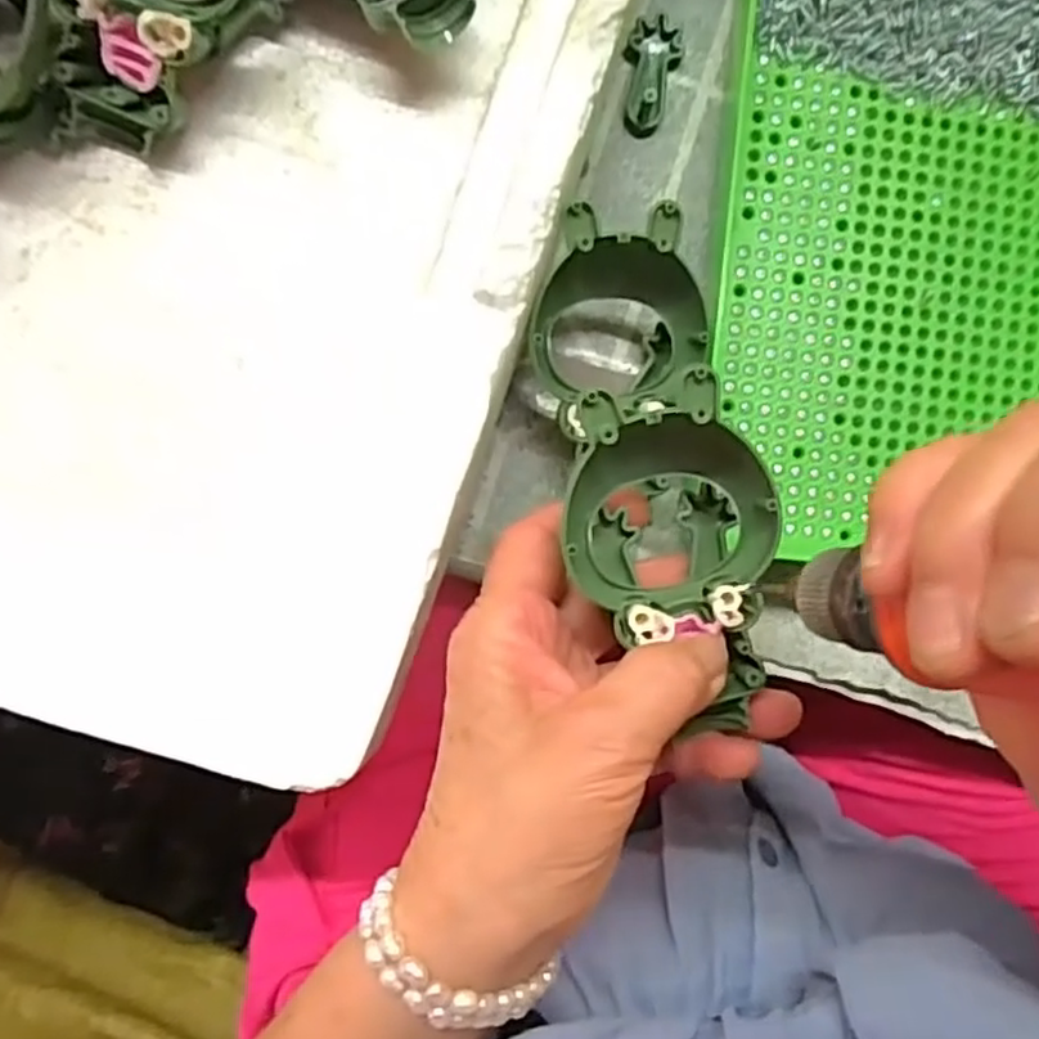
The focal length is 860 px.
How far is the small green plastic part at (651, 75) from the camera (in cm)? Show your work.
Endpoints: (665, 16), (628, 132)
Physical span: about 4.4 cm
Span in pixels = sqrt((665 - 628)^2 + (132 - 16)^2) = 122 px
Distance from the camera = focal length * physical span / span in pixels = 860 * 4.4 / 122 = 31.0 cm
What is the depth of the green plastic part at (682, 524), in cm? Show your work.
Endpoints: (701, 365), (699, 733)
Physical span: about 10.9 cm
Span in pixels = sqrt((701 - 699)^2 + (733 - 365)^2) = 368 px
Distance from the camera = focal length * physical span / span in pixels = 860 * 10.9 / 368 = 25.5 cm
